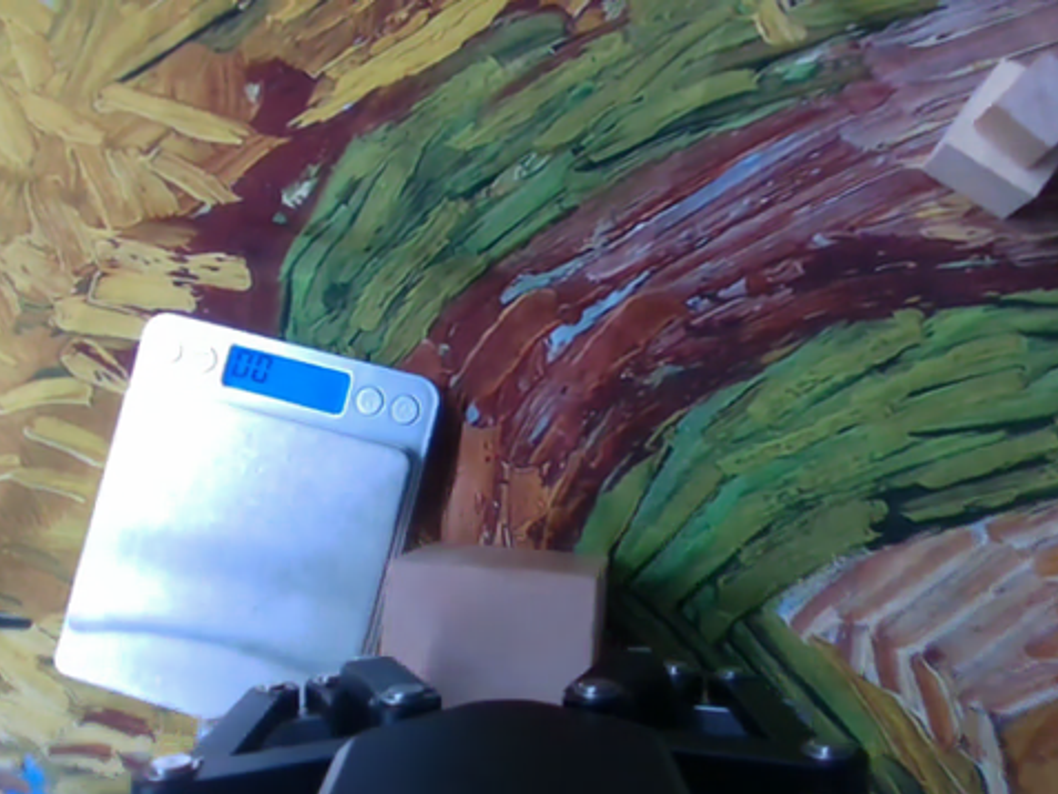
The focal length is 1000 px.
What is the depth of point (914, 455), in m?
0.307
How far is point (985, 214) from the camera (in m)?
0.308
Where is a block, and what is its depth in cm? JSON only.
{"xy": [495, 611], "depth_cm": 26.5}
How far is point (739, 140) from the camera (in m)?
0.321
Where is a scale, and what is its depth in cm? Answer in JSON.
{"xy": [273, 433], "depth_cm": 32.4}
